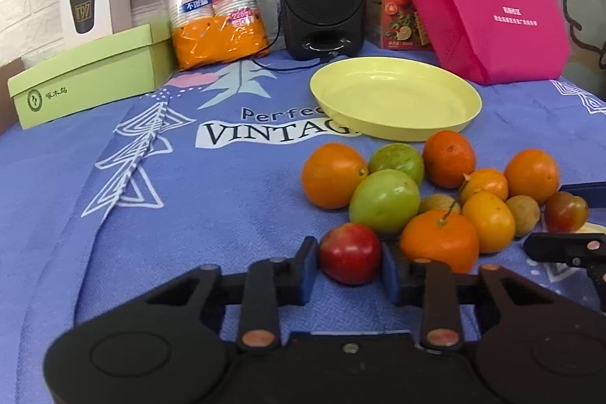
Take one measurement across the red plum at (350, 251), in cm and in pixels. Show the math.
Actual size ≈ 2.9 cm
Edge pixels: (343, 284), (356, 223)
Size in the image = √((356 - 343)² + (284 - 223)²) = 62 px
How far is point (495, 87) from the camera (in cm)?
39.5
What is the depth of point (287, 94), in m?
0.348
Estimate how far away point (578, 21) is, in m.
0.686
